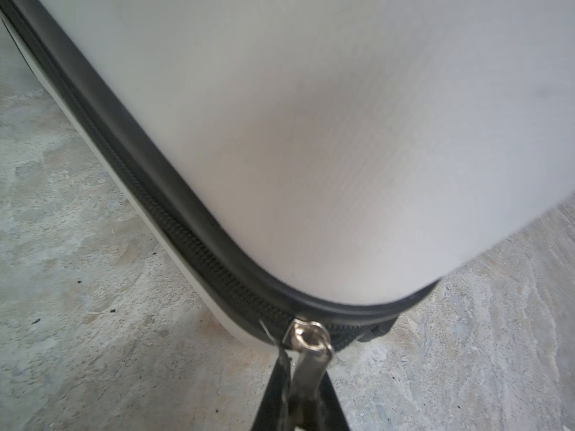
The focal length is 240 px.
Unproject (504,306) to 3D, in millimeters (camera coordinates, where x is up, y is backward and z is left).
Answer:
(-84, -228, -215)

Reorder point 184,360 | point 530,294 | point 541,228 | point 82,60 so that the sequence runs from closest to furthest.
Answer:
point 82,60 < point 184,360 < point 530,294 < point 541,228

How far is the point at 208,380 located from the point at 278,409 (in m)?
0.11

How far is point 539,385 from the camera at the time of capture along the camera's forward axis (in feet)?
0.62

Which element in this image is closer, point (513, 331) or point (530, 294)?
point (513, 331)

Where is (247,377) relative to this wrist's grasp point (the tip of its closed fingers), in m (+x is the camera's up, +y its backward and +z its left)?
(-0.042, -0.060, 0.027)

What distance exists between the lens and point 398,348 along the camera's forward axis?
7.14 inches

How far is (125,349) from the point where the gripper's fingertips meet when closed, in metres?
0.12

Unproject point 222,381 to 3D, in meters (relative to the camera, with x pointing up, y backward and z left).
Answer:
(-0.097, -0.148, 0.040)

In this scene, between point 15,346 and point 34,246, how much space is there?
0.06 m

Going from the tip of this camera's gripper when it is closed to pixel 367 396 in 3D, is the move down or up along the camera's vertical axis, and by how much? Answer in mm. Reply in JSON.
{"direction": "down", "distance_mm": 61}

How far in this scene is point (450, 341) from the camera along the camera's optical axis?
0.638ft

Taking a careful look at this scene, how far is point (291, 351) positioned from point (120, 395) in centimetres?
12.0

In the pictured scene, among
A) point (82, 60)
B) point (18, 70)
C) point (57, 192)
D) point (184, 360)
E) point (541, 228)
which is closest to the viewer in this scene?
point (82, 60)

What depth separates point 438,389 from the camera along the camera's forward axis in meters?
0.17

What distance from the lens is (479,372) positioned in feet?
0.60

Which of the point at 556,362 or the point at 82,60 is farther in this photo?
the point at 556,362

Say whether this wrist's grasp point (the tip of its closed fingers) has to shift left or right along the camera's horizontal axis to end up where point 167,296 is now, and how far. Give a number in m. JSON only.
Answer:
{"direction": "left", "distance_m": 0.086}

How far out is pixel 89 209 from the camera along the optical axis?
0.20 meters

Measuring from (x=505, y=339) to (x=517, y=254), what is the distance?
11.7 cm

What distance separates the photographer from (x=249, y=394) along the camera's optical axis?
14.6 cm

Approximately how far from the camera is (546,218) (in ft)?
1.09

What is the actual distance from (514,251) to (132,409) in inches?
15.35

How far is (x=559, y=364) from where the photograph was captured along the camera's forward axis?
0.20 m

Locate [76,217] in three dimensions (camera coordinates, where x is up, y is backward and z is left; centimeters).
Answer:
(-0.2, -19.1, 16.1)

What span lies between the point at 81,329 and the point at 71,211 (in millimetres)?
91
